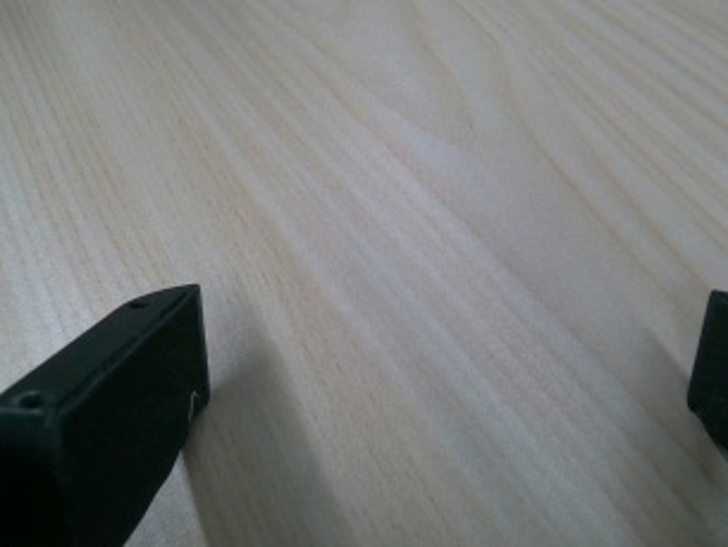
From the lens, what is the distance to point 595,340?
101 mm

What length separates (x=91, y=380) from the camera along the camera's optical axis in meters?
0.059

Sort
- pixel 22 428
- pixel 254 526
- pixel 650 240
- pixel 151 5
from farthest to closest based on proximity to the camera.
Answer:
pixel 151 5 > pixel 650 240 > pixel 254 526 > pixel 22 428

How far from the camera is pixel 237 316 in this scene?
0.108m

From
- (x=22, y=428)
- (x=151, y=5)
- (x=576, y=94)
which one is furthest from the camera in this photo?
(x=151, y=5)

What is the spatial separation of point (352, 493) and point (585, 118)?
0.103 m

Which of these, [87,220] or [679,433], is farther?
[87,220]

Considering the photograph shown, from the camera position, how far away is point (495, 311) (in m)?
0.105

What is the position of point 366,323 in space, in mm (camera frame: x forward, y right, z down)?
(105, 1, 10)

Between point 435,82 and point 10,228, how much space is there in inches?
4.22

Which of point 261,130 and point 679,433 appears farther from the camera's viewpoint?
point 261,130

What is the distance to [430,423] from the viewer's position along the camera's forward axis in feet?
0.314

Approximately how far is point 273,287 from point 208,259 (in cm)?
1.6

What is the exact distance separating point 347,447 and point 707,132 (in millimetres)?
114

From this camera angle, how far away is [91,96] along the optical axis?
0.456 ft

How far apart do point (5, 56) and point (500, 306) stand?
0.492 ft

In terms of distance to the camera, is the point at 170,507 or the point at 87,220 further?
the point at 87,220

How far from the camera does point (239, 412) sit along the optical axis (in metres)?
0.099

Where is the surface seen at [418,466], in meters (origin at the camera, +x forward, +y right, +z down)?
(0.093, 0.010, 0.035)

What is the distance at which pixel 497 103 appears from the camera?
5.12 inches

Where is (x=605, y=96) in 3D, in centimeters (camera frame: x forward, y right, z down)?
(13.0, 6.2, -4.6)

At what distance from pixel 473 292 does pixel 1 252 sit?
0.104 m

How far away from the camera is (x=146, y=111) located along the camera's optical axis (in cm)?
13.6
